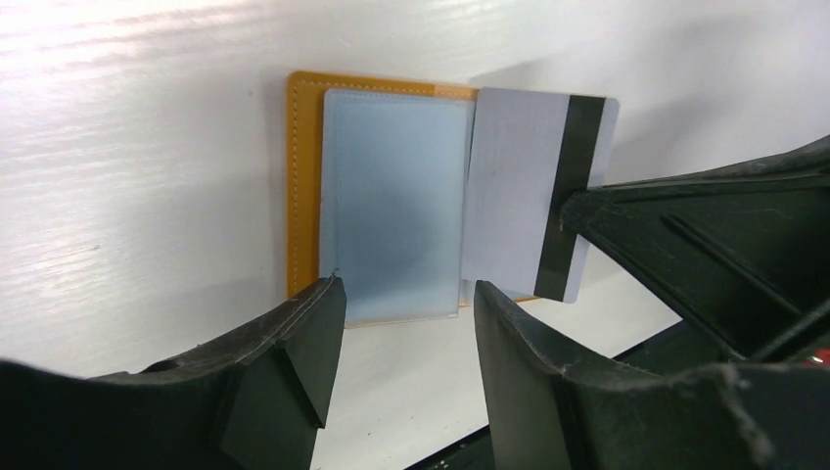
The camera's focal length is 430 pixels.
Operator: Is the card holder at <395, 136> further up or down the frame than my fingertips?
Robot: Up.
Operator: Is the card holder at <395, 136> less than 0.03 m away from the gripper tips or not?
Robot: No.
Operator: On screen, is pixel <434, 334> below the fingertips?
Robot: Yes.
